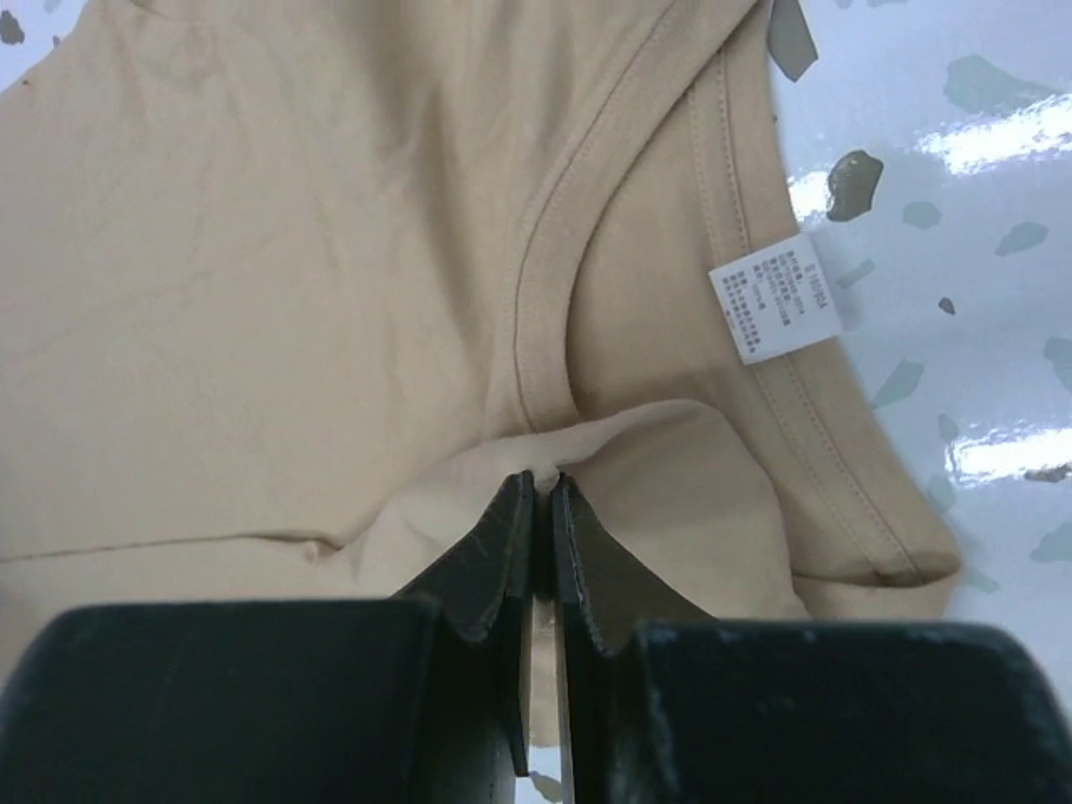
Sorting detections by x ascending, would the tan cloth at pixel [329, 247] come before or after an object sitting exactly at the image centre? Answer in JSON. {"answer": "before"}
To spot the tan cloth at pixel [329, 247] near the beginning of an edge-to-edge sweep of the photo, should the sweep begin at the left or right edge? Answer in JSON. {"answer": "left"}
